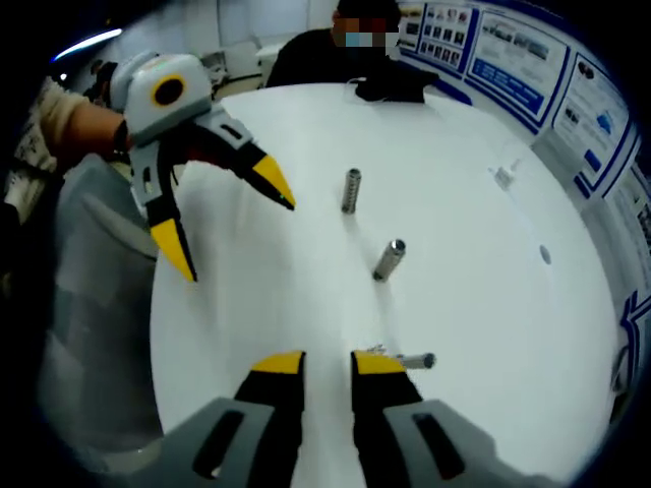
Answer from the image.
| deeper object, point (189, 325) vs point (364, 237) | Point (364, 237) |
| distance point (355, 312) to point (189, 325) | 160 mm |
| closer one (point (432, 117), point (355, 312)) | Point (355, 312) |
